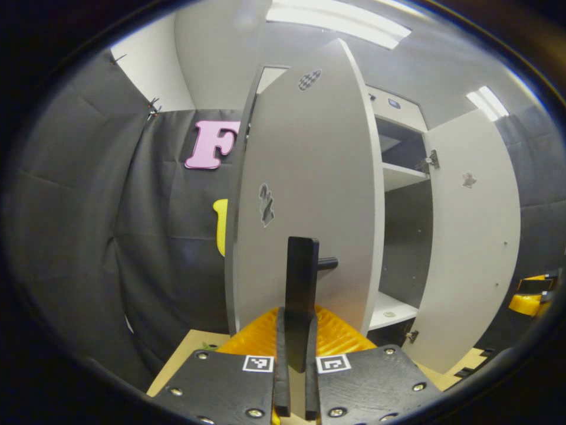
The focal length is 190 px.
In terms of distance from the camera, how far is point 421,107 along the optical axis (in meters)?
0.415

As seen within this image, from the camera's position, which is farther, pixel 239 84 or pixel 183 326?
pixel 239 84

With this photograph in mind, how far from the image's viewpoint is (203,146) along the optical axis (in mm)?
829

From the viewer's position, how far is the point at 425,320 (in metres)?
0.333

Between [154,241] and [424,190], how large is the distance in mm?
1096

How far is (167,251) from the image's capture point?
2.460 feet

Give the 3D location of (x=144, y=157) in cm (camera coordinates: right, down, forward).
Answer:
(-72.4, -32.8, 75.2)

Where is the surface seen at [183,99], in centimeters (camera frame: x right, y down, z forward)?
(-134.8, -170.4, 182.3)

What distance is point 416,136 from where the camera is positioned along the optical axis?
444mm

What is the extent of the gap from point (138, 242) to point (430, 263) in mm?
1155

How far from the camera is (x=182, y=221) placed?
78.2 centimetres

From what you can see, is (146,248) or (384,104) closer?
(384,104)

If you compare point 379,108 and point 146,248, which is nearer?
point 379,108

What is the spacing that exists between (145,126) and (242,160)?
0.951 m

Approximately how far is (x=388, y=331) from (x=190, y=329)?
0.939 metres

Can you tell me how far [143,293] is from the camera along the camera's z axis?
0.684m

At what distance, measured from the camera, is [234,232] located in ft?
1.008
